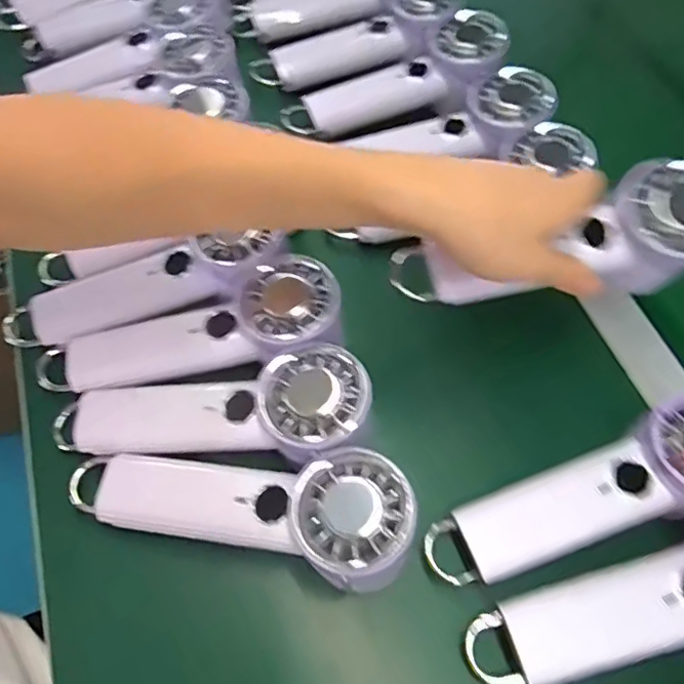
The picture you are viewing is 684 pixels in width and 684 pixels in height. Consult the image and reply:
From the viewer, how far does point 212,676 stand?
40.7cm

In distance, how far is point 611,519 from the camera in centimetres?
32.4

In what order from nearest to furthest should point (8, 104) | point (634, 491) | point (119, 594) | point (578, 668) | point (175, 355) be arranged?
point (8, 104) → point (578, 668) → point (634, 491) → point (175, 355) → point (119, 594)

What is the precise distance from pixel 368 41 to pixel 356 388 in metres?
0.366

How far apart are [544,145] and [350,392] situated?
0.256 metres

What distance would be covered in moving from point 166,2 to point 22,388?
1.179ft

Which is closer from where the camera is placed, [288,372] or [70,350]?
[288,372]

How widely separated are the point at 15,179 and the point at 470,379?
1.111ft

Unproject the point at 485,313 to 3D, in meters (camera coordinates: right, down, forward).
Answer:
(0.111, -0.022, 0.453)

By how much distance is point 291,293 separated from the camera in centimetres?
35.6

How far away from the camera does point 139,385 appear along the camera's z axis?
36.2 cm

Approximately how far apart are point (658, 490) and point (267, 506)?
0.215 metres

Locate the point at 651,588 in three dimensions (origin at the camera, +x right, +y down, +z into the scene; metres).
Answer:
(0.160, 0.127, 0.303)

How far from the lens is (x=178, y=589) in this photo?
0.419 m

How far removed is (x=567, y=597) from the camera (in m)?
0.312

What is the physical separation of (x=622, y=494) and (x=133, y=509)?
0.897ft

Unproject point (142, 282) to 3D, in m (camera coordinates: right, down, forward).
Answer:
(-0.135, -0.040, 0.387)

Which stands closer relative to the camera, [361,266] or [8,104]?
[8,104]

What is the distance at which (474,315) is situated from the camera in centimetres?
45.5

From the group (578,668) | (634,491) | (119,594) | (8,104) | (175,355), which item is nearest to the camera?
(8,104)

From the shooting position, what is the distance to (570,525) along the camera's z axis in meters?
0.326

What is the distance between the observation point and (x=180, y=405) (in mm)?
347

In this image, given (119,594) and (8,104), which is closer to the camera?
(8,104)
